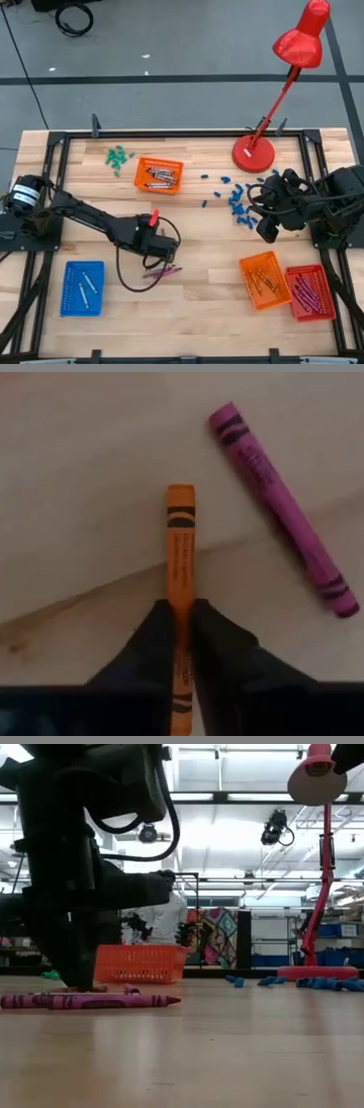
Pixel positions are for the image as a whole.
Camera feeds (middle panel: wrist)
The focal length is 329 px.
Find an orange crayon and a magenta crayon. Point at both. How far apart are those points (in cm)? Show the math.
Orange crayon: pixel (180, 545), depth ≈ 9.5 cm
Magenta crayon: pixel (284, 509), depth ≈ 9.6 cm
Difference in the image plane ≈ 3.3 cm
Depth difference = 9.6 - 9.5 = 0.1 cm
Distance = √(difference in the image plane² + depth difference²) = √(3.3² + 0.1²) = 3.3 cm
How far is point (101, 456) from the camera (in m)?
0.094
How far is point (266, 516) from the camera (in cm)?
10.0
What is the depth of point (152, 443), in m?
0.094
